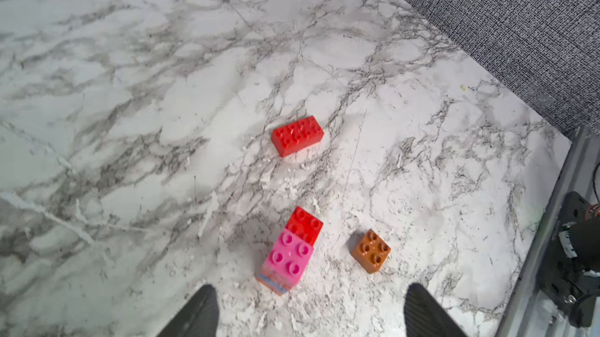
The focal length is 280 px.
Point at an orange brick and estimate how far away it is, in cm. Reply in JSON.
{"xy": [372, 250], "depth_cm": 30.9}
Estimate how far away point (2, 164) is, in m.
0.268
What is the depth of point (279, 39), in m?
0.460
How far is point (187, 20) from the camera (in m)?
0.424
